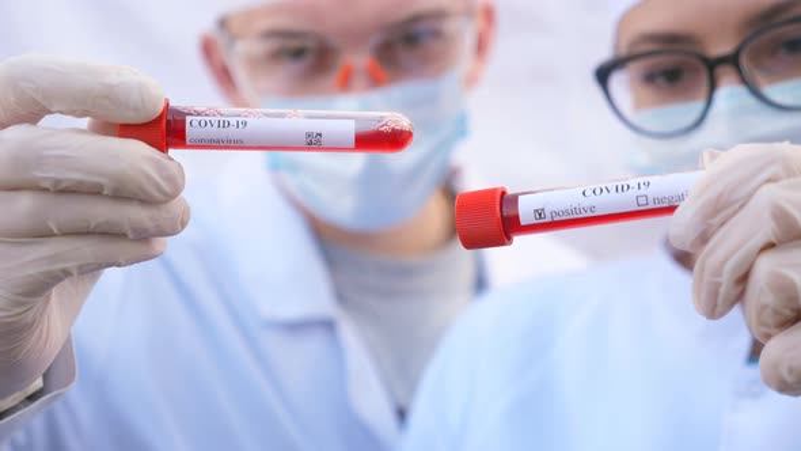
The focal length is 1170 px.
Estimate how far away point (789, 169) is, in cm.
37.7
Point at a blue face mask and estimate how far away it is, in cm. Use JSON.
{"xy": [379, 173], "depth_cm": 59.1}
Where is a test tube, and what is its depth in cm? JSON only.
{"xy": [272, 131], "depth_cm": 38.7}
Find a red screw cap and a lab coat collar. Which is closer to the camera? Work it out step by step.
Red screw cap: pixel (481, 219), depth ≈ 38.6 cm
Lab coat collar: pixel (276, 250), depth ≈ 63.1 cm
Compare the depths: 38.6 < 63.1
Closer: red screw cap
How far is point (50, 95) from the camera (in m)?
0.393
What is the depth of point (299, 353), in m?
0.601
